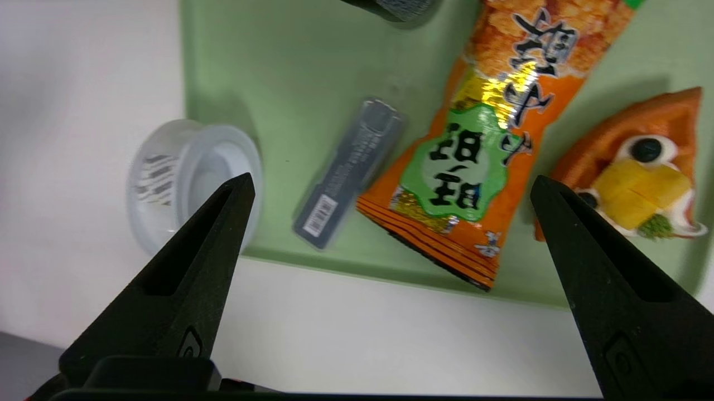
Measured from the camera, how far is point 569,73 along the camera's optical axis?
7.28 inches

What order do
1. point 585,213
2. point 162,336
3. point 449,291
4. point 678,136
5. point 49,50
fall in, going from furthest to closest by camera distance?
point 49,50 > point 449,291 > point 678,136 > point 585,213 > point 162,336

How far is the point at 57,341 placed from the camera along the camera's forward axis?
43.9cm

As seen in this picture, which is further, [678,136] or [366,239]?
[366,239]

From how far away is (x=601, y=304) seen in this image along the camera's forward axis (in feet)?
0.26

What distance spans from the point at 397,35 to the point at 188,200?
0.18 m

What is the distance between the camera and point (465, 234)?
9.04 inches

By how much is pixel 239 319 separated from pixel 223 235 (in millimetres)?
290

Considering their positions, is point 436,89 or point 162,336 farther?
point 436,89

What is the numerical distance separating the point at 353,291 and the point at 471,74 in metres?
0.20

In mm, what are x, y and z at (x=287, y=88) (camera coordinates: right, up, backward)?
(-58, 91, -287)

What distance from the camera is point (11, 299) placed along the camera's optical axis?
0.45m

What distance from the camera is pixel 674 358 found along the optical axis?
6.1cm

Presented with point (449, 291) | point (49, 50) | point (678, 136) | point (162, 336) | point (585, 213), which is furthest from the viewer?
point (49, 50)

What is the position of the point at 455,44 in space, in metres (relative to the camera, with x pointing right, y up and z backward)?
(0.065, 0.108, -0.245)

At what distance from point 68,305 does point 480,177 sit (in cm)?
48.3

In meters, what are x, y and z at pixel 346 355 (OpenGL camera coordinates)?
(-0.012, -0.136, -0.322)

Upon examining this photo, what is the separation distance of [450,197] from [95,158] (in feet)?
1.17

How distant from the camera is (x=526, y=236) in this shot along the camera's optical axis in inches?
10.08

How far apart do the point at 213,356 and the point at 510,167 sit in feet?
1.11

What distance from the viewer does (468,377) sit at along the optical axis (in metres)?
0.29

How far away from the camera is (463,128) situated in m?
0.20

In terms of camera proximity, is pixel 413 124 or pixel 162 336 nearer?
pixel 162 336
